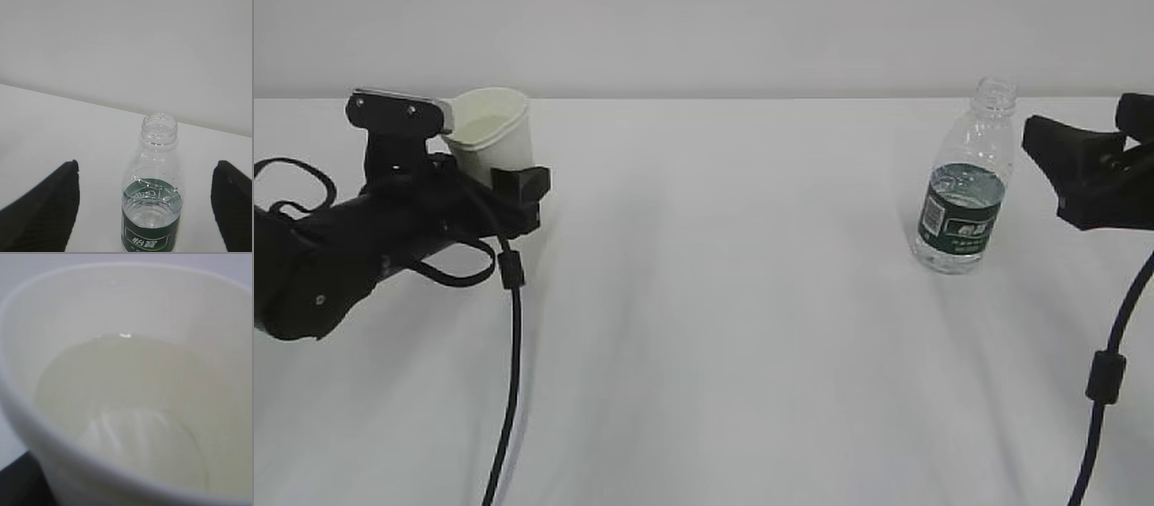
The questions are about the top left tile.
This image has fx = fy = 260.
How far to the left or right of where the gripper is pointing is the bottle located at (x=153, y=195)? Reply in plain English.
Should be 9 mm to the right.

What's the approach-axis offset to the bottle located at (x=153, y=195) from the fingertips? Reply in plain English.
81 mm forward.

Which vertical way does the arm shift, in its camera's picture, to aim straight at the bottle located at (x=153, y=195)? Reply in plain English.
Down, in the image.

